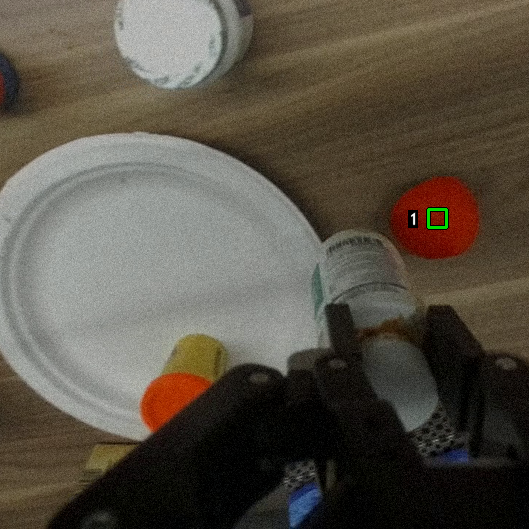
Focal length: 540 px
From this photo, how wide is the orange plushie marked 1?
About 0.047 m.
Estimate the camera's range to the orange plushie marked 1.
About 0.278 m.
